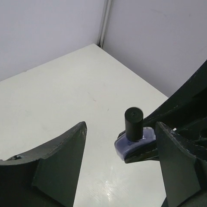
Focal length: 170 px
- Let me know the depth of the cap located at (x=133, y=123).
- ~13 centimetres
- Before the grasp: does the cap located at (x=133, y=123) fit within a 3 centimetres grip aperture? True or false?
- true
